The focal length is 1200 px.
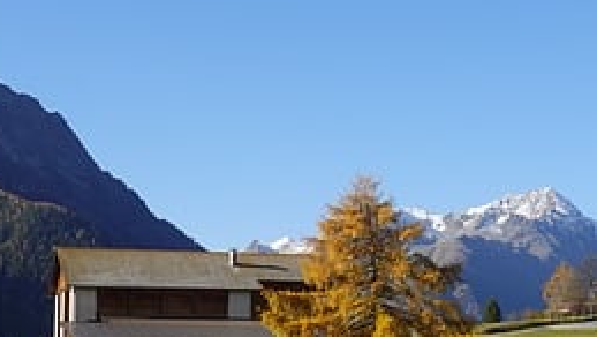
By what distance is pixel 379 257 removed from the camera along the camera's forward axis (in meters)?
54.4

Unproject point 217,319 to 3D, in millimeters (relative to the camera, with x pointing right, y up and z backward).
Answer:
(-5308, -10037, -80090)

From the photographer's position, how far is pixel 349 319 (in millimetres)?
53176

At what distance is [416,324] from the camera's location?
5321 cm

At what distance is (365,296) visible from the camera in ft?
176

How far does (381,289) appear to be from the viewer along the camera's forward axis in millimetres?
53767

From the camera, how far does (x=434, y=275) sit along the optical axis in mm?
54635

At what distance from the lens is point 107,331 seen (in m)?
78.2

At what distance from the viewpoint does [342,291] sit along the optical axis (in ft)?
175

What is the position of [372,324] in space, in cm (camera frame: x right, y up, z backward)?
(329, -696, -5335)

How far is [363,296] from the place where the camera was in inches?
2107

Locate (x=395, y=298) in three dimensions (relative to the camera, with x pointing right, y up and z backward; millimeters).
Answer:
(4393, -5928, -54279)
